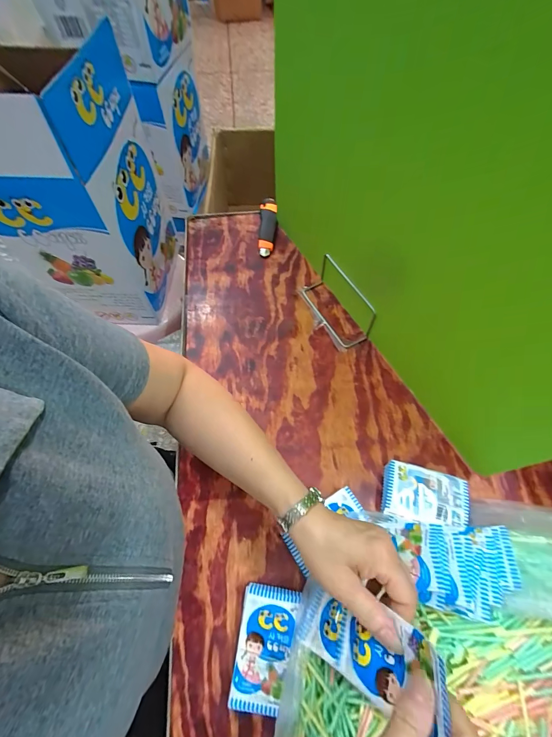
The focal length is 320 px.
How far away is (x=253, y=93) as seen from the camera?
7.398ft

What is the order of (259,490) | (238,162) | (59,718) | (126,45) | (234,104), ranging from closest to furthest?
(59,718) < (259,490) < (126,45) < (238,162) < (234,104)

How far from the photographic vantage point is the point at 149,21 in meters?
0.757

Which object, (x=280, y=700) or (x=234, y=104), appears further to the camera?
(x=234, y=104)

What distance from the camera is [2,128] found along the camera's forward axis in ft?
1.496

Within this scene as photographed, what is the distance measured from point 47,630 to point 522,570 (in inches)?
16.85

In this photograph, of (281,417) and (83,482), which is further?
(281,417)

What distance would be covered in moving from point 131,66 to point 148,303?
0.580 metres

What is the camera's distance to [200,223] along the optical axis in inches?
28.45

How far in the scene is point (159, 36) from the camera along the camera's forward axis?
798 millimetres

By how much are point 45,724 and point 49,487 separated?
11.5 cm

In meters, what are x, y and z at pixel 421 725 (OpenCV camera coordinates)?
(0.094, 0.230, 0.206)

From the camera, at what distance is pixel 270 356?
1.812ft

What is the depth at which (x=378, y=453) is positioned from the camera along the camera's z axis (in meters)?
0.477

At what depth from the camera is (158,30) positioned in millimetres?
789

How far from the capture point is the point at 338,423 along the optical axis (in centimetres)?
49.7

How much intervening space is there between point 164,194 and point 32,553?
3.480 feet

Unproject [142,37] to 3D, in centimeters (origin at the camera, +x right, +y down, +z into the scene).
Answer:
(-30.9, -76.5, 74.3)

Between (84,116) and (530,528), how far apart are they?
828 millimetres

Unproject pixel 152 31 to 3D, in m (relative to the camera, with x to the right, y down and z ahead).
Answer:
(-0.295, -0.806, 0.767)

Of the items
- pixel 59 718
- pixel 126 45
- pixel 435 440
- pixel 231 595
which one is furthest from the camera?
pixel 126 45

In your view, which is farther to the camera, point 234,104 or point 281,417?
point 234,104

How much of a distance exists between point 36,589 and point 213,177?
1.377 m
